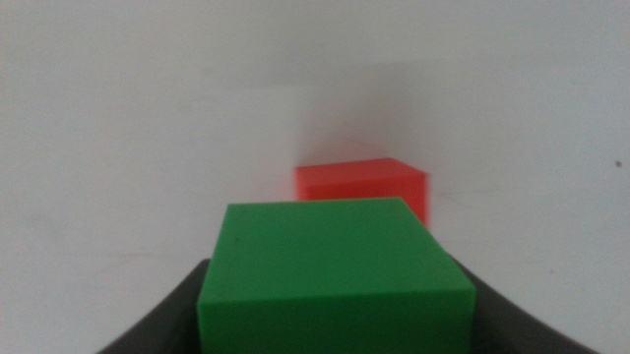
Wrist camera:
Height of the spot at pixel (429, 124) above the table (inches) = 0.0
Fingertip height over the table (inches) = 4.3
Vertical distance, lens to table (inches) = 8.7
